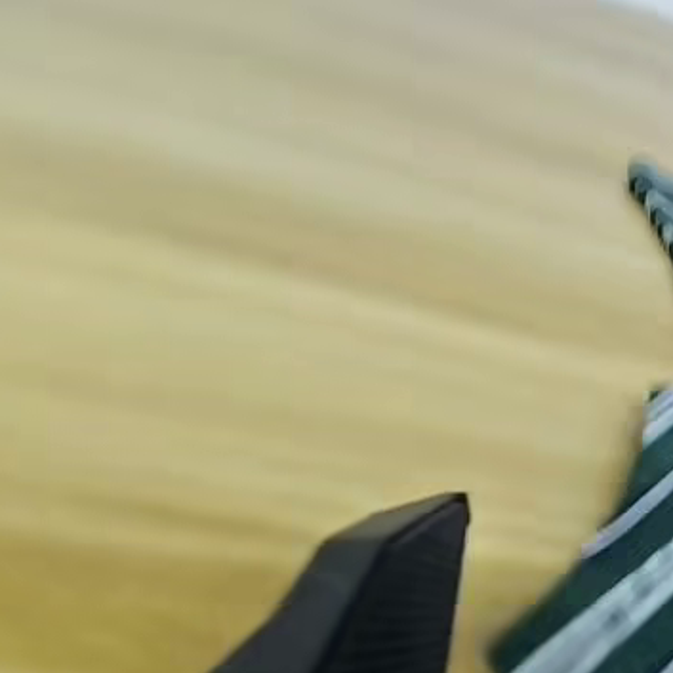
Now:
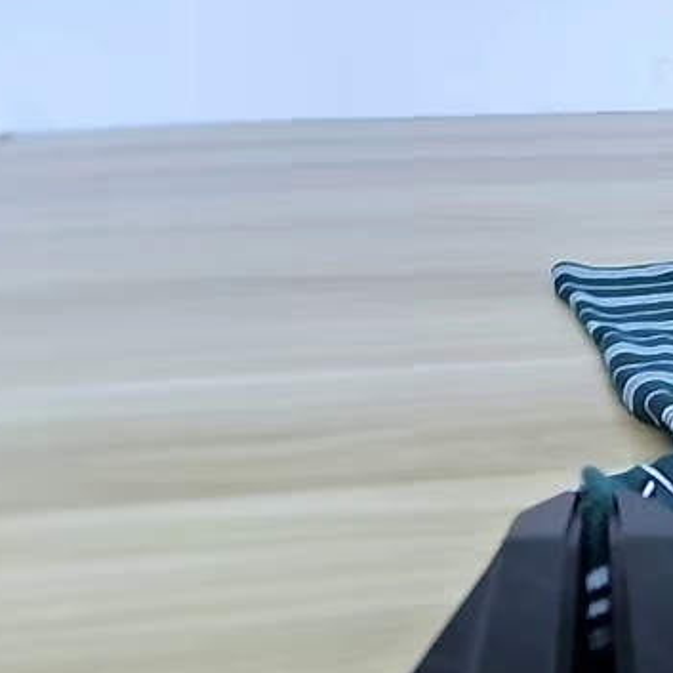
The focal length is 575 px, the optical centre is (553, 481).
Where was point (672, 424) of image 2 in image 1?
out of view
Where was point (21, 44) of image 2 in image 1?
out of view
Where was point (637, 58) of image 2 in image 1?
out of view
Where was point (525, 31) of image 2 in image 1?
out of view
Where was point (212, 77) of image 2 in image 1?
out of view
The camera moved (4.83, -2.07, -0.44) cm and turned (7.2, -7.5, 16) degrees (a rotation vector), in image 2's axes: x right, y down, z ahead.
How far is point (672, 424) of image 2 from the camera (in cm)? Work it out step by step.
Match in image 1: out of view, so can't triangulate
Estimated depth ≈ 21.8 cm
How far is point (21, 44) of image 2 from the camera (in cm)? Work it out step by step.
Match in image 1: out of view, so can't triangulate
Estimated depth ≈ 48.5 cm
